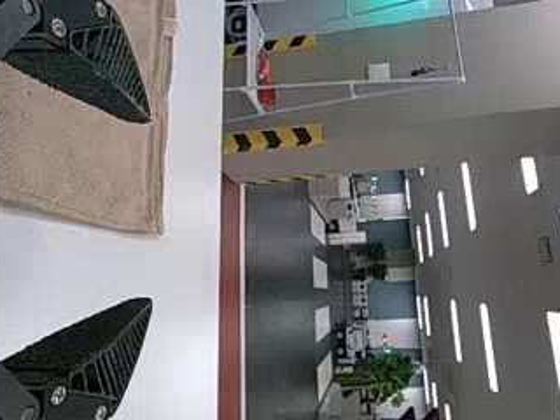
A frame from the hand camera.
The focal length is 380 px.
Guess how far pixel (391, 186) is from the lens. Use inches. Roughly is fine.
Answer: 464 in
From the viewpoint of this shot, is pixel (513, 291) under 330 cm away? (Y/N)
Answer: N
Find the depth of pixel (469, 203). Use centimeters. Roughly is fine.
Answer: 613 cm
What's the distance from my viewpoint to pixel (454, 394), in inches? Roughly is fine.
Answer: 332 in
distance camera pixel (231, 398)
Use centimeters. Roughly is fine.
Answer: 278 cm
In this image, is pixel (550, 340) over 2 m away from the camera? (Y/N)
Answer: Y
